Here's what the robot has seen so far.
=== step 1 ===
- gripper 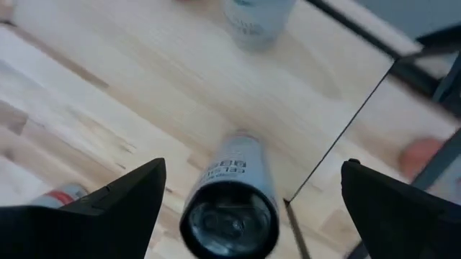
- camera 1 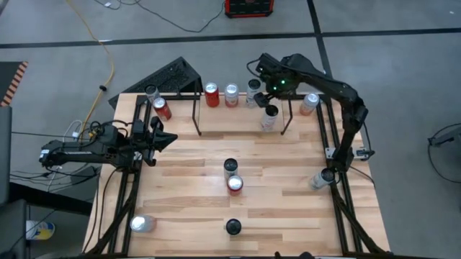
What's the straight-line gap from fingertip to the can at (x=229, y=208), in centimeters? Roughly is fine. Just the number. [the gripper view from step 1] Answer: 3
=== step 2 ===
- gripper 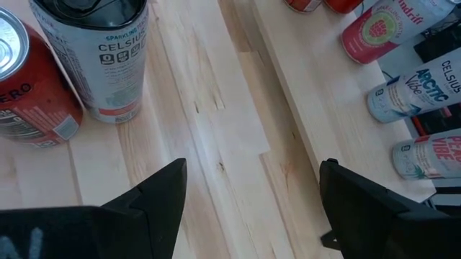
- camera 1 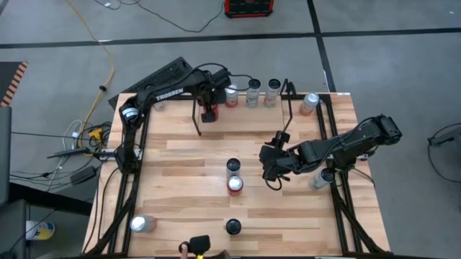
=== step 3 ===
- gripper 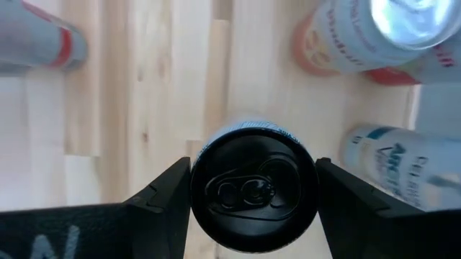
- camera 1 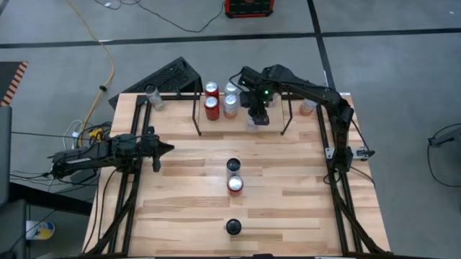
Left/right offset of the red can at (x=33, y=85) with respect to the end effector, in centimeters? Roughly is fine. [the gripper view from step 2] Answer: left: 13
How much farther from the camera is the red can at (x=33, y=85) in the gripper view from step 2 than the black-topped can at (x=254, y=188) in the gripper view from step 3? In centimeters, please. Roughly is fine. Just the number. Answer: 4
